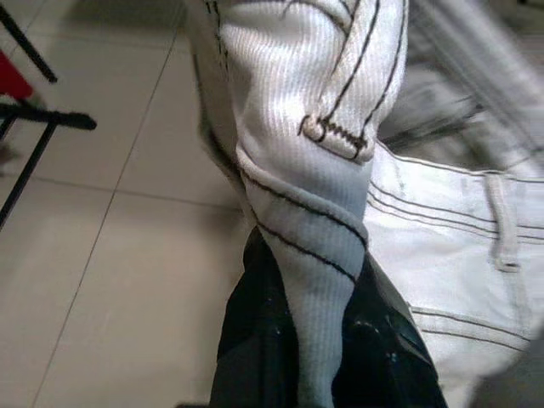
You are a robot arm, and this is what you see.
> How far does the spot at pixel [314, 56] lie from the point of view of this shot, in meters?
0.060 meters from the camera.
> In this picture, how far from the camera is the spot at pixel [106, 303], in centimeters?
About 84.6 centimeters.
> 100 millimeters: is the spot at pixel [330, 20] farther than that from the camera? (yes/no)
No.
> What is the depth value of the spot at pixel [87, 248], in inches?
I'd estimate 35.0 inches.
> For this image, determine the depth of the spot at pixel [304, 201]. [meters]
The depth is 0.057 meters.
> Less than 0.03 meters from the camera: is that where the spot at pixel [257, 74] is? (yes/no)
No.
